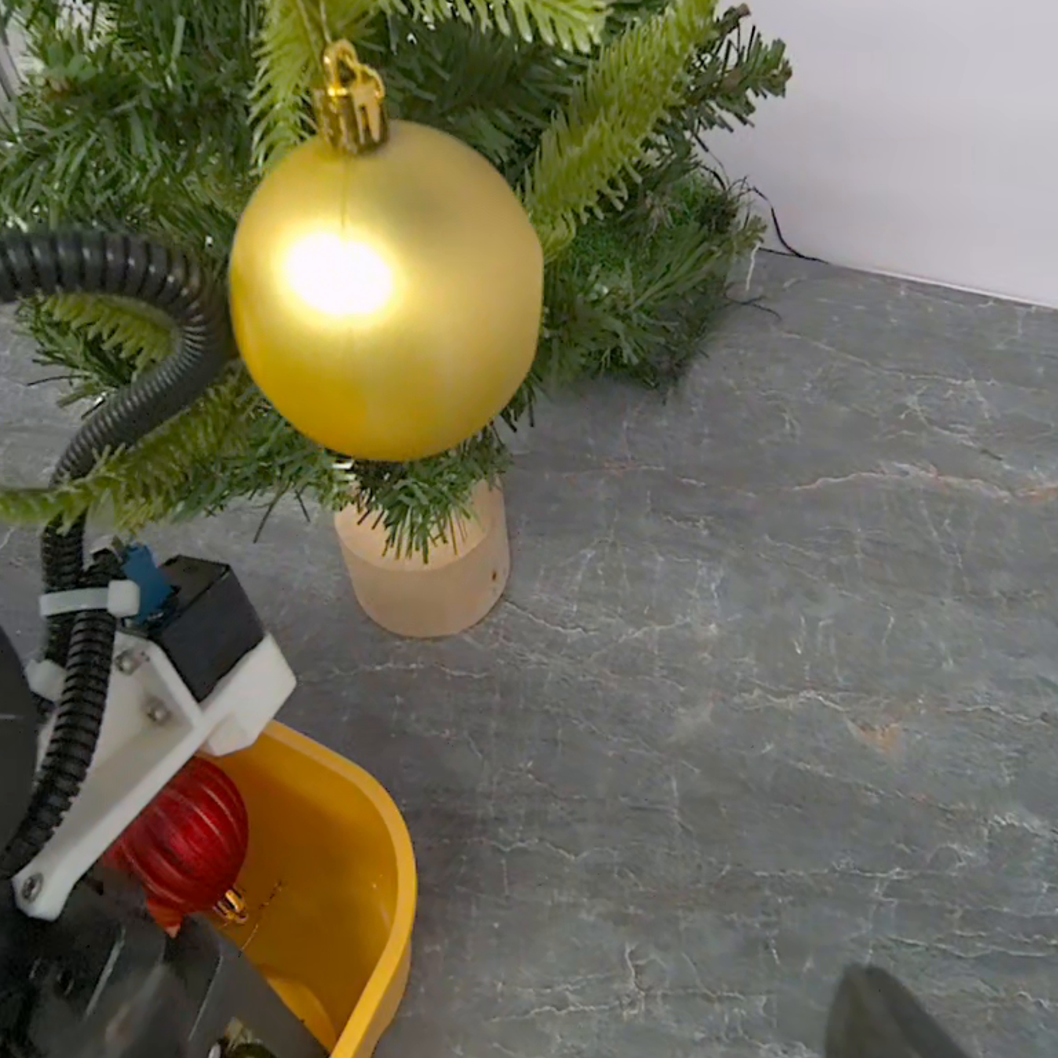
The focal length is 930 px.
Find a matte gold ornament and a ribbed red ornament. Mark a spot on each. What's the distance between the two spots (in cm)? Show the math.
Matte gold ornament: at (383, 241), depth ≈ 15.0 cm
Ribbed red ornament: at (181, 850), depth ≈ 29.6 cm
Gap in the image plane ≈ 16.5 cm
Depth gap = 29.6 - 15.0 = 14.6 cm
Total distance = √(gap in the image plane² + depth gap²) = √(16.5² + 14.6²) = 22.0 cm
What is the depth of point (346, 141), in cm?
15.0
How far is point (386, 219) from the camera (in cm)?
15.1
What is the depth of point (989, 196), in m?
0.537
